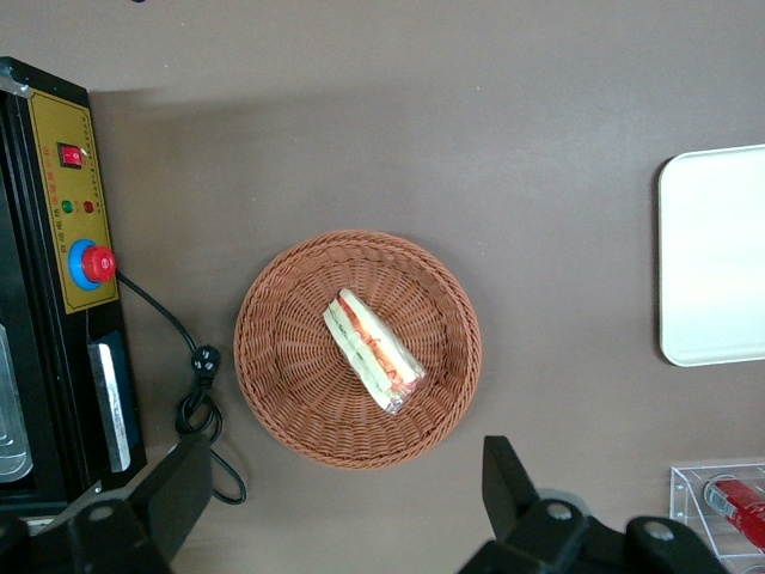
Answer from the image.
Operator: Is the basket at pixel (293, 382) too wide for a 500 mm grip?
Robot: no
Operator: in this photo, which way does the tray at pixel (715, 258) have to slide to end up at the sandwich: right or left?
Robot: left
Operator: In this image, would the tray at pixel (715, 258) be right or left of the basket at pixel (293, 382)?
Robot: right
